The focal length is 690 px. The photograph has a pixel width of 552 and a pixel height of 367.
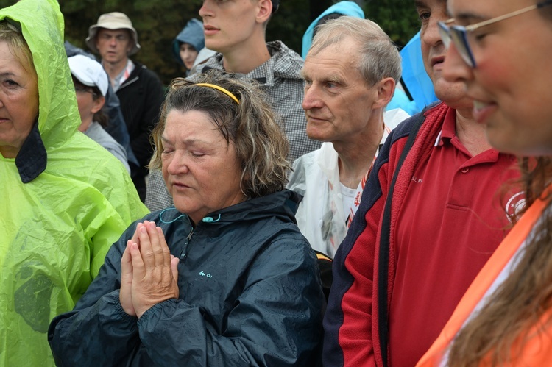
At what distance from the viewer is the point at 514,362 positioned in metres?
1.22

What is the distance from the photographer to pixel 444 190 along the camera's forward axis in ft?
6.74

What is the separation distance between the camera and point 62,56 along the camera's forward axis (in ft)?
10.7

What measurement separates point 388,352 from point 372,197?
50 centimetres

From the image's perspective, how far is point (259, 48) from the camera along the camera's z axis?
167 inches

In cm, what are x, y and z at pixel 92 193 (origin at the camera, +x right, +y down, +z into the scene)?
(-82, 4, 309)

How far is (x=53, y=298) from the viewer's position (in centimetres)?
295

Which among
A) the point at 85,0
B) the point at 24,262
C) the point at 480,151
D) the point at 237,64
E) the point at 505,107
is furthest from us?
the point at 85,0

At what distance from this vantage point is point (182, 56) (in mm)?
8055

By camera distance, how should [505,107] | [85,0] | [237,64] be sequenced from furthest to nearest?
[85,0] > [237,64] > [505,107]

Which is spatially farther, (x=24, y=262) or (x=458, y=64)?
(x=24, y=262)

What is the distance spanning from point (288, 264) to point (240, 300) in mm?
207

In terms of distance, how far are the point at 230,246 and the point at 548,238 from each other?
1374 millimetres

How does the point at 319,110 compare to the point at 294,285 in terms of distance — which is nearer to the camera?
the point at 294,285

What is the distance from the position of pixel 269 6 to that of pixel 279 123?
5.58ft

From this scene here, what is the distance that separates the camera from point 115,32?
277 inches

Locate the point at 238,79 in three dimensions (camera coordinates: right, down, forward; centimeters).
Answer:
(-15, -42, 282)

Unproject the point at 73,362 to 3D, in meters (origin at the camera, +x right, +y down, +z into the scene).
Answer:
(-0.72, 0.64, 2.47)

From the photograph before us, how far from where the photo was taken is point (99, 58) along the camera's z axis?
374 inches

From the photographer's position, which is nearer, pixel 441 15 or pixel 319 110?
pixel 441 15

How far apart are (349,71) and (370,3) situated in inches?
233

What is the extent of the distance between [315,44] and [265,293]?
4.94ft

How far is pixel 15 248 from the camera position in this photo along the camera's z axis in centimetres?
294
